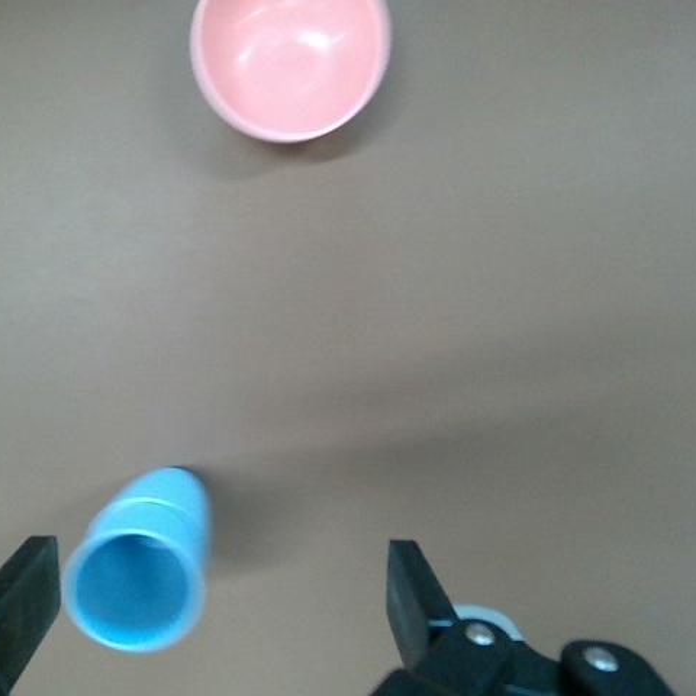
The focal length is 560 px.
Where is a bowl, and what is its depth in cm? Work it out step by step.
Pixel: (286, 68)
Opposite edges: (193, 71), (384, 71)
Apparent size = 384 - 193 = 191 px
Actual size ≈ 13.5 cm
Distance = focal length · actual size / apparent size = 560 · 13.5 / 191 = 39.6 cm
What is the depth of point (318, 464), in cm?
48.3
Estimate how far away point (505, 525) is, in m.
0.489
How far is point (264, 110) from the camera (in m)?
0.429
